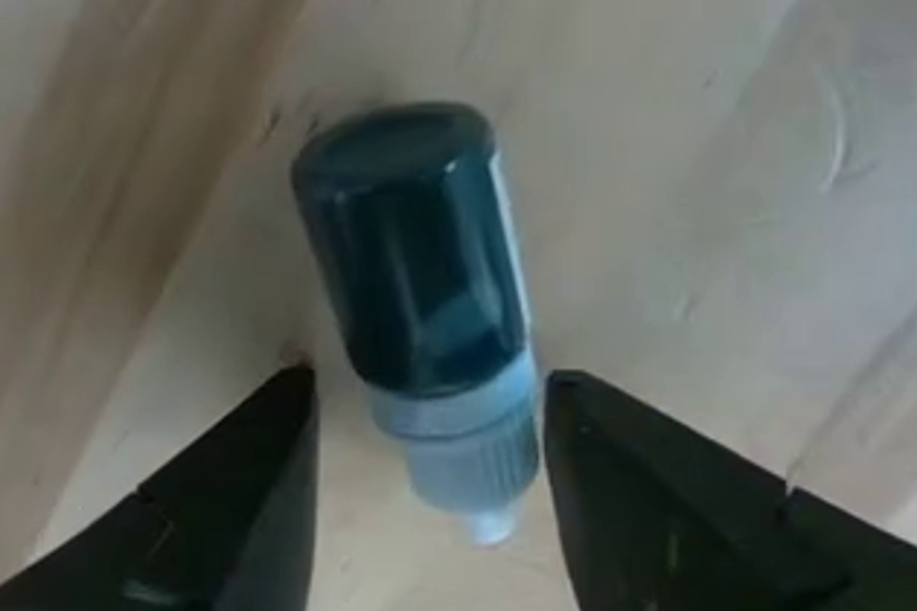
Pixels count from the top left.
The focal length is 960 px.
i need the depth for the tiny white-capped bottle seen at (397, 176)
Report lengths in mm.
approximately 89 mm
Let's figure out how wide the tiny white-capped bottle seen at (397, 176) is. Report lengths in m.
approximately 0.019 m
